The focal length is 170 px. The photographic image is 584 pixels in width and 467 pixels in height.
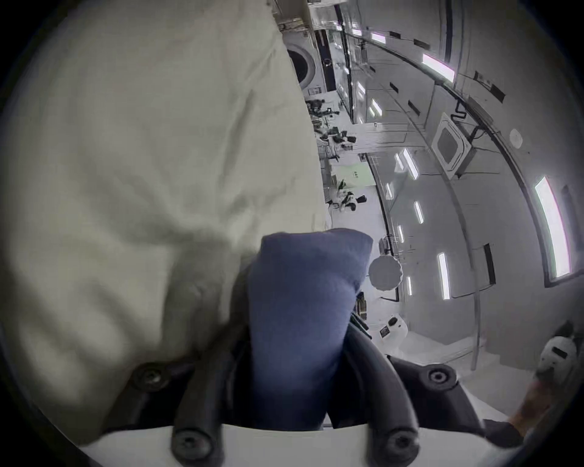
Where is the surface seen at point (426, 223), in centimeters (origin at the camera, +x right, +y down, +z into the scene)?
(535.8, -40.6, 555.3)

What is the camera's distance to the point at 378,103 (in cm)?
598.6

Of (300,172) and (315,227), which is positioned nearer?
(300,172)

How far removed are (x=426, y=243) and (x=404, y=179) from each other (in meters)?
3.073

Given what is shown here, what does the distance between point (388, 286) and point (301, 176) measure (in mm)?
3901

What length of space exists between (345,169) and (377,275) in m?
3.525

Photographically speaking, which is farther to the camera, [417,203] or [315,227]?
[417,203]

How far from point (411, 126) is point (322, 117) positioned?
381.7 centimetres

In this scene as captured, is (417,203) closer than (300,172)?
No

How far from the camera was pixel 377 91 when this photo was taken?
18.386 ft

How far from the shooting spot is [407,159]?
14.795ft

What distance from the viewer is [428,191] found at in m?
5.327

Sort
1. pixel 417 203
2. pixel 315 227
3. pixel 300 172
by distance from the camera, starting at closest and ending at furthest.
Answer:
pixel 300 172 < pixel 315 227 < pixel 417 203

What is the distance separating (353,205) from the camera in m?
4.181

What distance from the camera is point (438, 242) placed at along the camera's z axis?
4.970m

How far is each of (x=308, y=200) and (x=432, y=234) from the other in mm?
7249

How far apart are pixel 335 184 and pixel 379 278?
2941mm

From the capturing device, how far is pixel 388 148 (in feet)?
20.171

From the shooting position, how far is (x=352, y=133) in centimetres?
584.8

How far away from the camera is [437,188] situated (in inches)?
190.10

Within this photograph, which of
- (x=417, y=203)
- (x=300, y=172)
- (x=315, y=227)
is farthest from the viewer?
(x=417, y=203)

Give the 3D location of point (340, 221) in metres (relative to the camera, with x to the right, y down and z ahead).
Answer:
(1.585, -0.415, 5.544)

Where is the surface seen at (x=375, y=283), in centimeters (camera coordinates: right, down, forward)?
(194.7, 115.5, 367.4)
